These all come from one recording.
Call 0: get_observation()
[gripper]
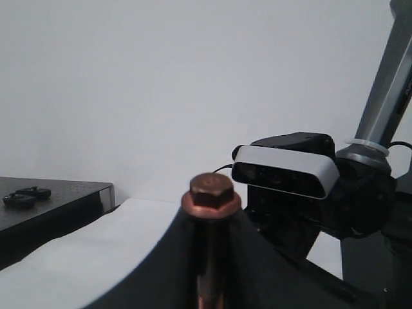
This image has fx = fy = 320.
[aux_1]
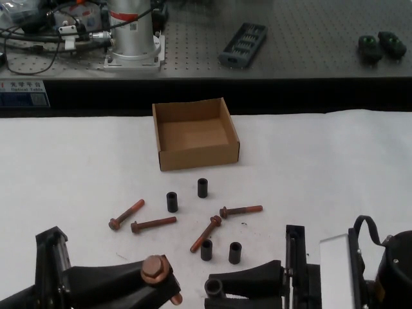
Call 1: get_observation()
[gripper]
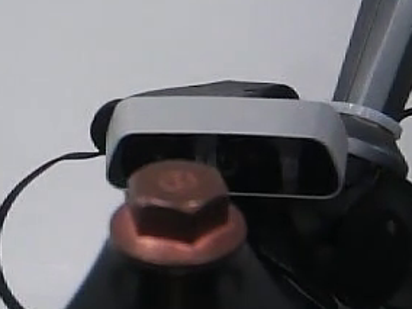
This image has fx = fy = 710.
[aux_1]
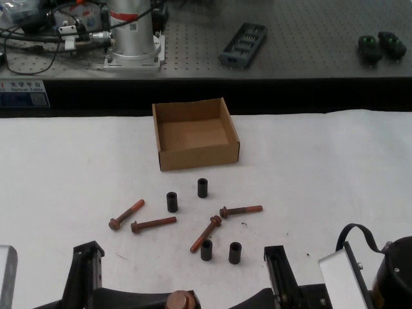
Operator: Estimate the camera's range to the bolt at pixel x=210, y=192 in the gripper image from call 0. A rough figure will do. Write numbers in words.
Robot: nine centimetres
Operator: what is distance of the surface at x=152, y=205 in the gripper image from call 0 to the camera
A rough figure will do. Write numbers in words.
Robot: ninety-two centimetres
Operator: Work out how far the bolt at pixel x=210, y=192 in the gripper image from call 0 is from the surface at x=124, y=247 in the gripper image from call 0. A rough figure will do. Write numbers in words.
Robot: sixty-three centimetres
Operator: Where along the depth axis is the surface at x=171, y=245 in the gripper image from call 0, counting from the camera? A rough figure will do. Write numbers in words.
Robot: nine centimetres
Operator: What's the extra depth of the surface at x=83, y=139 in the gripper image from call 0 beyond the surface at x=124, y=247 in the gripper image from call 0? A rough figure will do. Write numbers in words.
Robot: thirty-four centimetres
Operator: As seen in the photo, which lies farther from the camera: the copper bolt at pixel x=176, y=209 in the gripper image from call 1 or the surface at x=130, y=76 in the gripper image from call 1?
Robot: the surface at x=130, y=76 in the gripper image from call 1
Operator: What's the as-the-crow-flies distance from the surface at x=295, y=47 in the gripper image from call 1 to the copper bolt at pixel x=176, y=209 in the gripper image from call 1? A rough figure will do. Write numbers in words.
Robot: seventy centimetres
